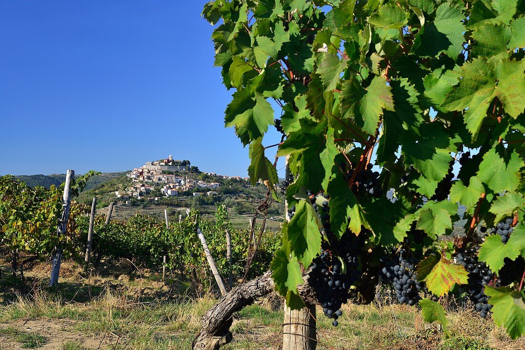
depth of the green grape leaf at <473, 93> ... 1012 mm
pixel <521, 88> distance from viewpoint ... 987 mm
pixel <288, 283> z distance from camera ... 1099 mm
the bunch of dark grapes at <335, 275> distance from lens ... 1101 mm
sensor-to-pixel <502, 150> distance ... 1020 mm
